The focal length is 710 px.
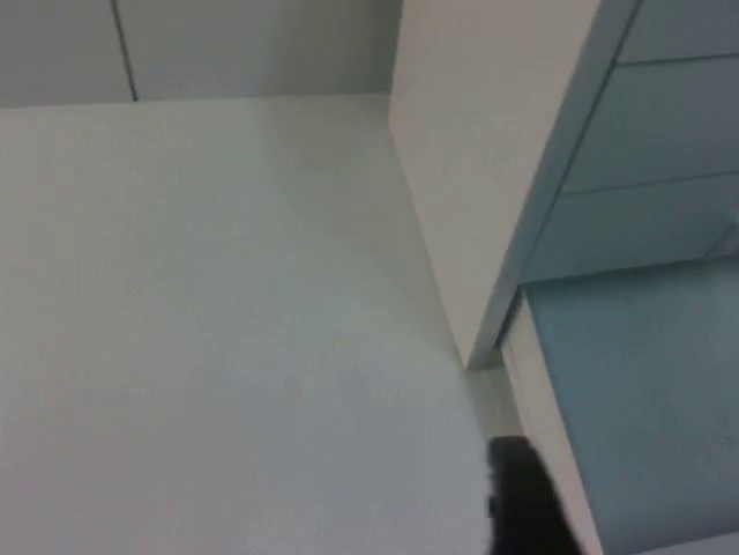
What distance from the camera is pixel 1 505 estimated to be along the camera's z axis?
1.392ft

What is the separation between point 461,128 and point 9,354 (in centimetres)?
33.6

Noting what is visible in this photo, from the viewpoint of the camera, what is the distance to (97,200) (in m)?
0.570

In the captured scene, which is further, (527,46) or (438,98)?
(438,98)

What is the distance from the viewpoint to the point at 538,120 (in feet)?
1.074

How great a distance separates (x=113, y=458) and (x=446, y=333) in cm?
23.7

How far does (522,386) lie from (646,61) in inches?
9.13

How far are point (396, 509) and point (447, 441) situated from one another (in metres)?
0.057

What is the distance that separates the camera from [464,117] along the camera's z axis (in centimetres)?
43.0

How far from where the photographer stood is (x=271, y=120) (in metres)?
0.638

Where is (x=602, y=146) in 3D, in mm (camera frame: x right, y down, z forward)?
(106, -67, 330)

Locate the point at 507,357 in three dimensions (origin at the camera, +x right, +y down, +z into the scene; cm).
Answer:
(8.8, 4.4, 46.5)

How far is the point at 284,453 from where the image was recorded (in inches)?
17.81

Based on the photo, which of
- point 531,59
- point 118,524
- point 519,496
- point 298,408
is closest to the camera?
point 519,496

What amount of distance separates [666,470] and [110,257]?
16.50 inches

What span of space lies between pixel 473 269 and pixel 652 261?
105mm

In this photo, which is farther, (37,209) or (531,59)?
(37,209)

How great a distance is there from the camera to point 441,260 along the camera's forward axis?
514 millimetres

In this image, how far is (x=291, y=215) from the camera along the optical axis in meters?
0.572

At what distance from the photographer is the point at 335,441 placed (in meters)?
0.460

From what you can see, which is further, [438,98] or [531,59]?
[438,98]

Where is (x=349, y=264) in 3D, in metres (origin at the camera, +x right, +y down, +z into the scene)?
(-0.019, -0.020, 0.546)

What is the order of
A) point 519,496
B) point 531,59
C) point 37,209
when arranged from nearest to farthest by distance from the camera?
point 519,496, point 531,59, point 37,209
